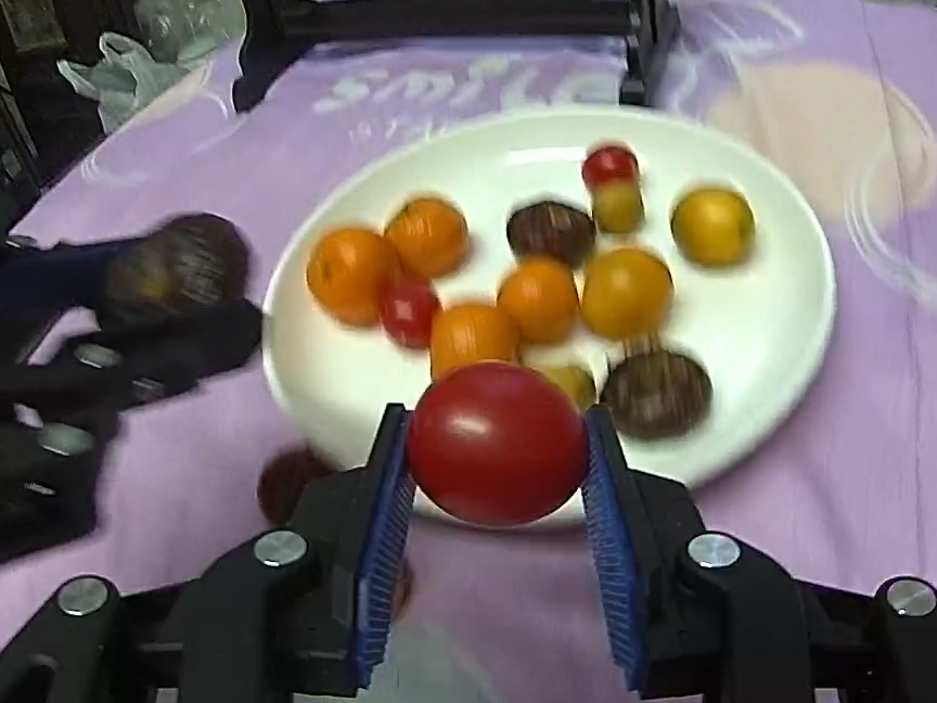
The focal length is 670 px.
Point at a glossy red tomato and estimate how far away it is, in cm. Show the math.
Pixel: (498, 457)
Edge pixels: (408, 443), (588, 443)
Apparent size = 588 - 408 = 180 px
True size ≈ 3.0 cm
Distance from the camera = focal length · true size / apparent size = 670 · 3.0 / 180 = 11.2 cm
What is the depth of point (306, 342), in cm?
29.9
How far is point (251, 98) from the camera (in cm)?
55.7
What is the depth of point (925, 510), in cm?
19.8
